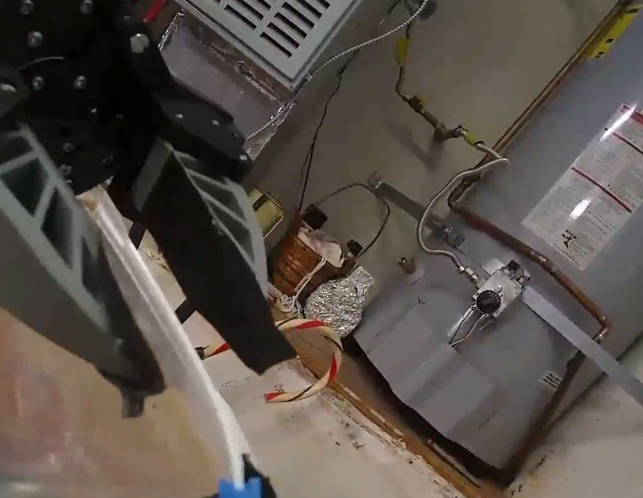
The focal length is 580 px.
- the surface at [421, 41] distance from lens: 1.94 metres
- distance from camera to the surface at [470, 418]: 1.44 metres
- camera distance the surface at [422, 478] minus the surface at [239, 229]: 1.18 metres
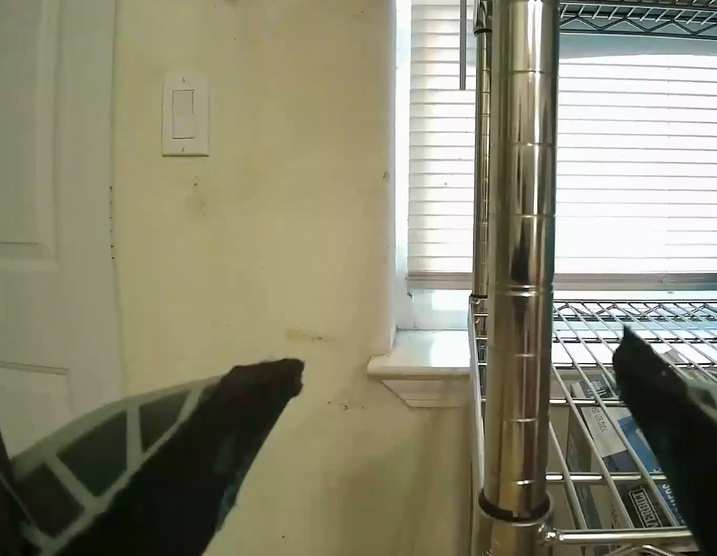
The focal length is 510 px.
- the surface at [359, 158] distance from lens: 0.69 metres
- distance from camera to the surface at [168, 188]: 0.75 metres
- camera distance the surface at [352, 0] minus the surface at [485, 505]: 0.47 metres
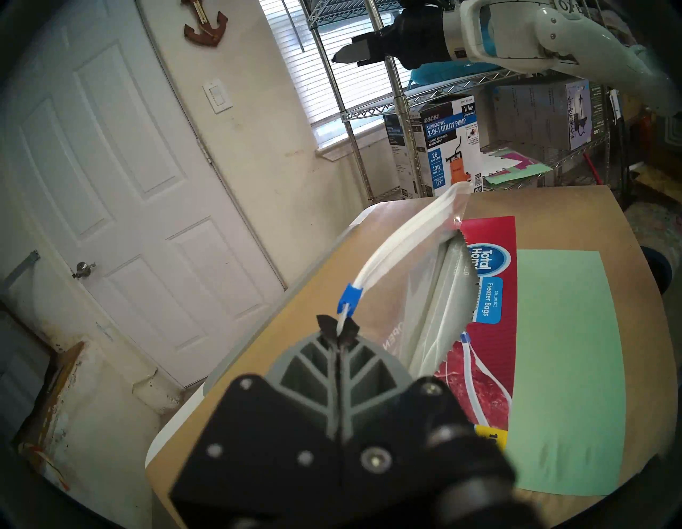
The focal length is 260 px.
- the surface at [552, 227] distance from lens: 0.33 metres
- distance from camera to the surface at [209, 163]: 0.98 metres
